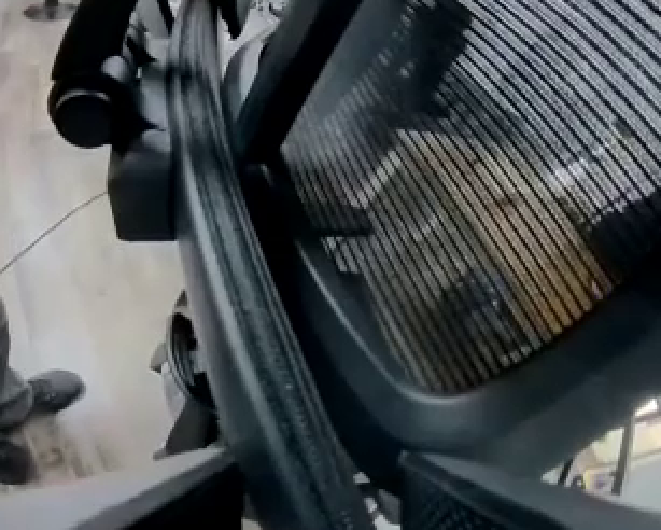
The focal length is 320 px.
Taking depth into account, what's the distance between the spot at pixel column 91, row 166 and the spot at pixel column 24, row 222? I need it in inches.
14.8 in
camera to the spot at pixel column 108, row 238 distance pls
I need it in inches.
42.9 in
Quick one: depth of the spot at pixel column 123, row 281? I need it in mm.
1040 mm
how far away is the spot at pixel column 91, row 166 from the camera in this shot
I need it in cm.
119.5 cm
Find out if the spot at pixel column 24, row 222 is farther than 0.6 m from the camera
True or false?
true
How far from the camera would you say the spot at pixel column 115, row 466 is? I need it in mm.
734 mm
